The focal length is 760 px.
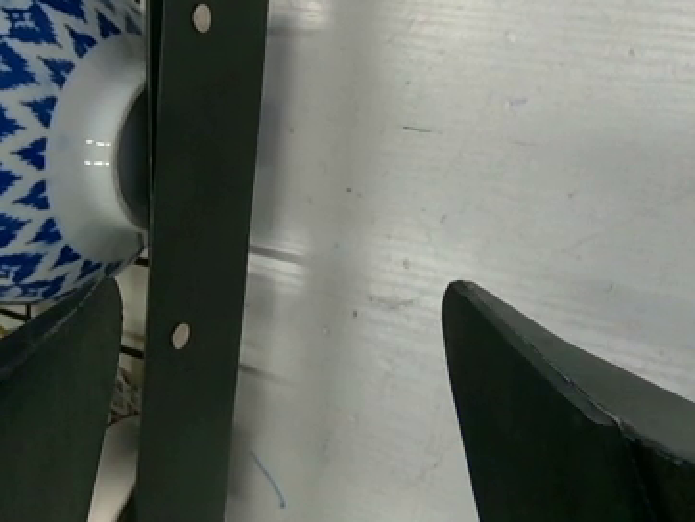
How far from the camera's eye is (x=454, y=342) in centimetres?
14.4

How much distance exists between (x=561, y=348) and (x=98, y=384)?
3.03 inches

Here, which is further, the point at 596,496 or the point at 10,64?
the point at 10,64

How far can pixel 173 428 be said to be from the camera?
18.4 cm

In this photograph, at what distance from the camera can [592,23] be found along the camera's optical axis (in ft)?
0.659

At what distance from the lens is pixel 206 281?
0.599 ft

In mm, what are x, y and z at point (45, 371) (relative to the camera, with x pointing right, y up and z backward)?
(-42, -15, -102)

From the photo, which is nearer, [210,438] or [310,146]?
[210,438]

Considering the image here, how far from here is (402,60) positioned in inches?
9.00

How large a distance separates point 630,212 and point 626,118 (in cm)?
2.5

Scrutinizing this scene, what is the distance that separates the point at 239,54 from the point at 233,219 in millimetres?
40

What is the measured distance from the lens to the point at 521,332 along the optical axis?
11.5cm

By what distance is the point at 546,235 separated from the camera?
0.710 feet

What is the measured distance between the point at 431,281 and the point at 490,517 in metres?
0.119

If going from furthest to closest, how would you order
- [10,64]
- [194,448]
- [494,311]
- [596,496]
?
[194,448], [10,64], [494,311], [596,496]

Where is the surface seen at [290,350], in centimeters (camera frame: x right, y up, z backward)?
(-2.0, -3.1, -26.6)

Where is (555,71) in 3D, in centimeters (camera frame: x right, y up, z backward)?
(5.7, 5.2, -20.8)

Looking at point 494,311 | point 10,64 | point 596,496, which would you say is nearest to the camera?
point 596,496

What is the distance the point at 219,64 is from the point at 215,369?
0.250 ft

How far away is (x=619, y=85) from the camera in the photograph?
20.1cm

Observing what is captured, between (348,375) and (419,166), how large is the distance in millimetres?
75

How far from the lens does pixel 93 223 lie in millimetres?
173

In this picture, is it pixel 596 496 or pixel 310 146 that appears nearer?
pixel 596 496
